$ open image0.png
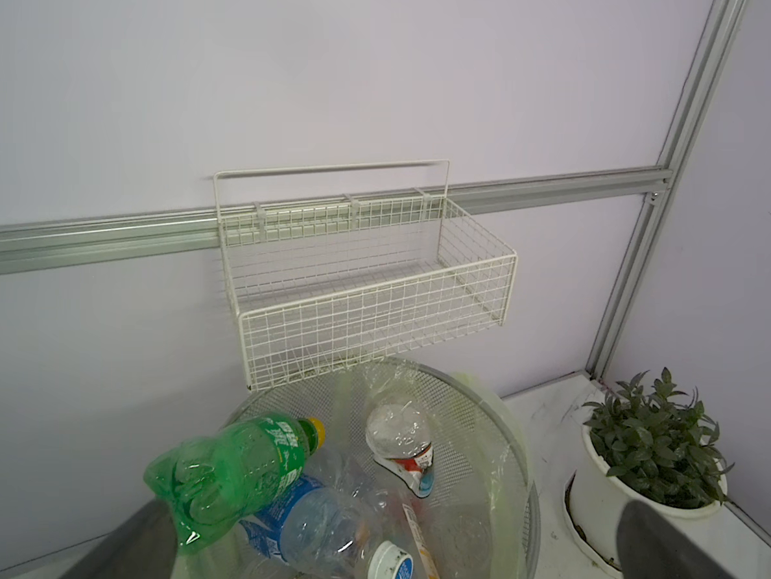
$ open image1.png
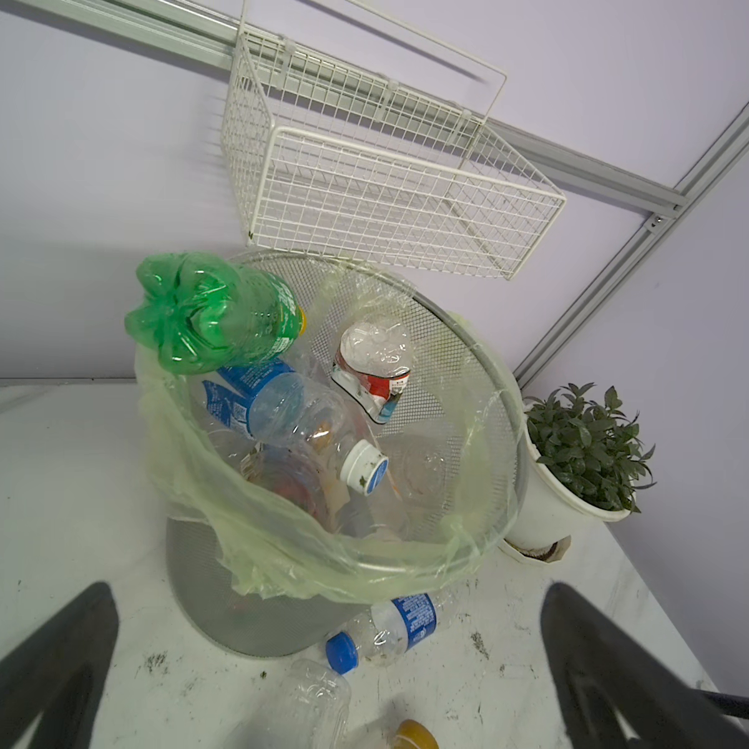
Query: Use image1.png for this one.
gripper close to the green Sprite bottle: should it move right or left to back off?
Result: right
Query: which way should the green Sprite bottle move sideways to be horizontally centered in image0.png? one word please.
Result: right
